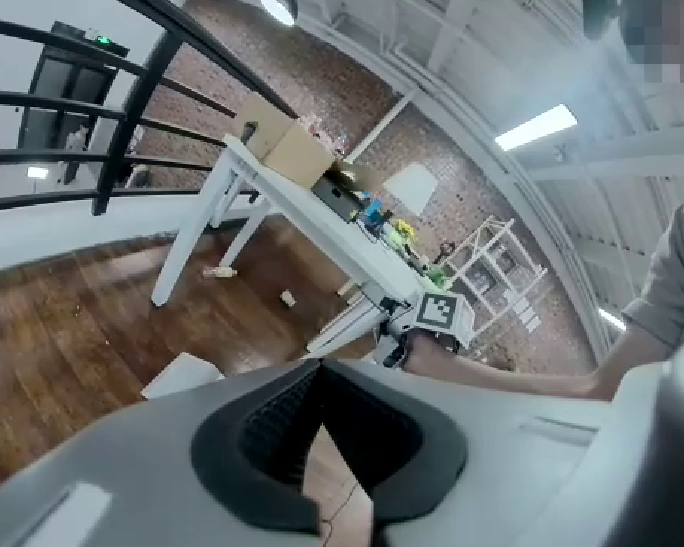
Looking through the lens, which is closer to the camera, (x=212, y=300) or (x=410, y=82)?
(x=212, y=300)

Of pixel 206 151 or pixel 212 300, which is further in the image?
pixel 206 151

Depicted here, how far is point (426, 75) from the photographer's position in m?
2.195

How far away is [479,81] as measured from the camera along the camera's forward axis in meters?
2.082

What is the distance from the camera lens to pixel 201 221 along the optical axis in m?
0.628

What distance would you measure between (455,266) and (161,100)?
647.0cm

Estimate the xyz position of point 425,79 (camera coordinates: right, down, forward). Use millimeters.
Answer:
(1203, -2549, 2342)

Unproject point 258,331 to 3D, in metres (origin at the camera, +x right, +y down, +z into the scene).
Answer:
(-0.437, 0.317, 1.139)

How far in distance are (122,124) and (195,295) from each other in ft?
2.683

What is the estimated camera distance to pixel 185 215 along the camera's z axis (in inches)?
44.84

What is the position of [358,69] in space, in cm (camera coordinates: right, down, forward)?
(34.1, -311.3, 268.2)

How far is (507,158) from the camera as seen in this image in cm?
263.6

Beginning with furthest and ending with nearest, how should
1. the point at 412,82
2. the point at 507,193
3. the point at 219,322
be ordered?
the point at 507,193, the point at 412,82, the point at 219,322

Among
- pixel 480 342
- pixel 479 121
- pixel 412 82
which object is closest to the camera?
pixel 479 121

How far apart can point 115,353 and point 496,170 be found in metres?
4.348

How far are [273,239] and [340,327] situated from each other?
3.775ft

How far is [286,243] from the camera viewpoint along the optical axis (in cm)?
215.2

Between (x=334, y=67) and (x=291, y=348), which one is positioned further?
(x=334, y=67)

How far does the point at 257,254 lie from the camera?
1636mm

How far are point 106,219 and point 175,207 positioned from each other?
1.463 ft

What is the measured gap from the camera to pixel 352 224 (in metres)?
0.803

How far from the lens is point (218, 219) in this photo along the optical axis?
1.407 meters

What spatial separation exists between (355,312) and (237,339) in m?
0.631
